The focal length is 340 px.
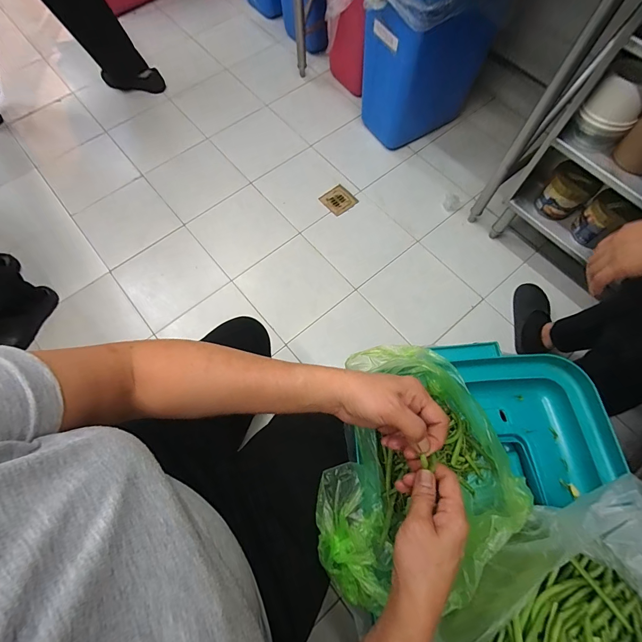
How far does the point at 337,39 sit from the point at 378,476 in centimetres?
151.9

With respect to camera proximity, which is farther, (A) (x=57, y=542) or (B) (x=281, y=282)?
(B) (x=281, y=282)

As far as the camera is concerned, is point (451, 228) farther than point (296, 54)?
No

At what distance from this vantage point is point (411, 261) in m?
1.211

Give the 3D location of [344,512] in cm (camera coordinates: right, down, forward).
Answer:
(2.6, 20.7, 37.1)

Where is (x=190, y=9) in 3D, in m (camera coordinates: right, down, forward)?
(-0.694, -1.656, 1.826)

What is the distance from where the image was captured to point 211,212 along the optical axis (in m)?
1.287

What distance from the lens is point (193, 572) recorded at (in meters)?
0.204

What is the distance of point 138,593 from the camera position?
0.603 feet

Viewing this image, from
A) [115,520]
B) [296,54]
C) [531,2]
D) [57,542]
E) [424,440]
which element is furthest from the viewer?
[296,54]

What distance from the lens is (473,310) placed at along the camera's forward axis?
1.144 meters

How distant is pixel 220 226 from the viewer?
1258 mm

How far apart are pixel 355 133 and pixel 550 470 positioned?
55.95 inches

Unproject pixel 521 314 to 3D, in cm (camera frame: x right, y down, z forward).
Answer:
(65.1, -2.0, 111.6)

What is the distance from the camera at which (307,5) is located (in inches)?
54.30

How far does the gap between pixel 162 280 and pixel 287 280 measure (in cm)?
44.0

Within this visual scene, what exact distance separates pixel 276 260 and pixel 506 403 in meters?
0.909

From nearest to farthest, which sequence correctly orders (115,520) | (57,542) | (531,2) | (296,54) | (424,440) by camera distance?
1. (57,542)
2. (115,520)
3. (424,440)
4. (531,2)
5. (296,54)

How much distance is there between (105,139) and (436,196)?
4.653 ft

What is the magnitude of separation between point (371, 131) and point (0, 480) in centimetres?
161.8

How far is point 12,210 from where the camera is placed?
133.8 centimetres

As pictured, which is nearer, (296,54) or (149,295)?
(149,295)

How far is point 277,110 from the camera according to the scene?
1529 millimetres
